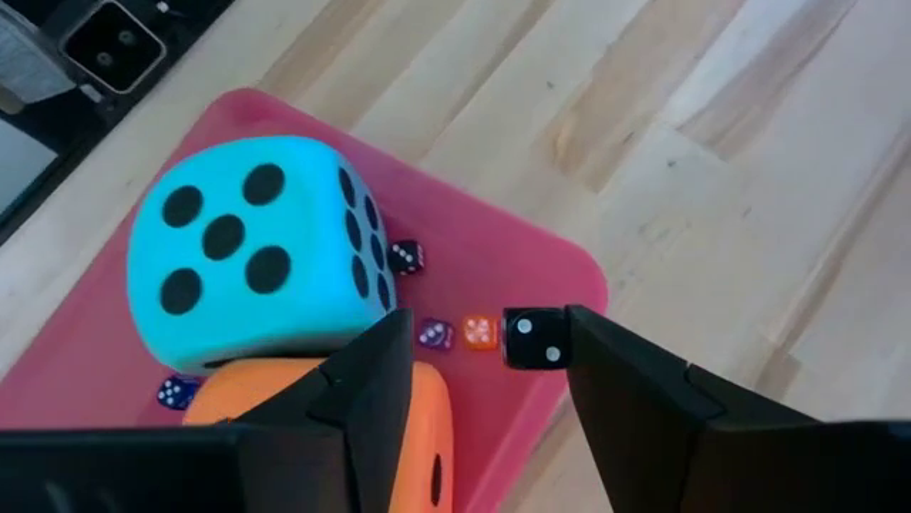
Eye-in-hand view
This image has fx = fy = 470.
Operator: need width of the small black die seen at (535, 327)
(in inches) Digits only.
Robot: 0.6
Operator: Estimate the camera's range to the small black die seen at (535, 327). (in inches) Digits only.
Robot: 4.0
